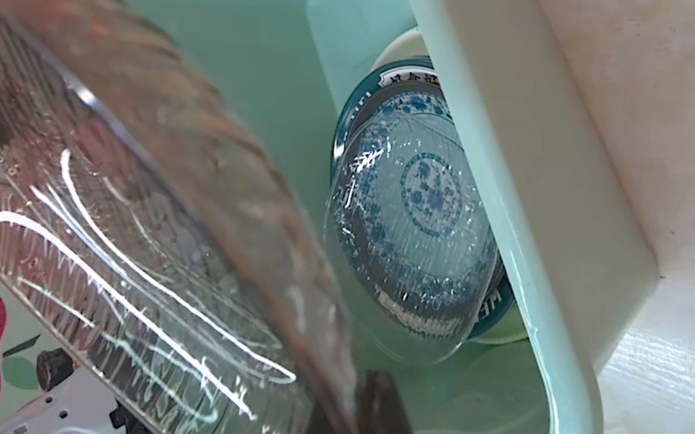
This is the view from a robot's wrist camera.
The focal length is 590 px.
Judging by eye, the point at (534, 18) is 0.351 metres from the camera.
Relative to the camera, the point at (527, 204) sits at a depth of 0.225 metres.
From where the picture was taken, the point at (662, 290) is about 0.369 metres away.
